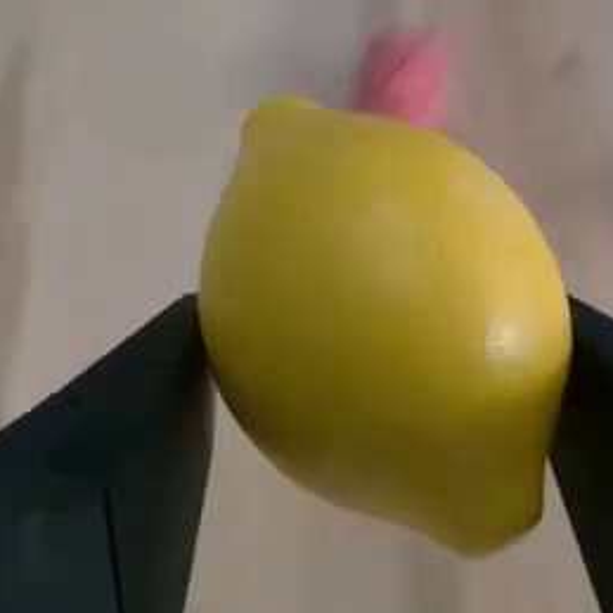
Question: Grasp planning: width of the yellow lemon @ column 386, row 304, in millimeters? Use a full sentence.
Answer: The breadth of the yellow lemon @ column 386, row 304 is about 41 millimeters.

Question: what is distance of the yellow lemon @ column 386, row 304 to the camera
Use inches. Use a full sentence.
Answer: The depth of the yellow lemon @ column 386, row 304 is 3.0 inches.

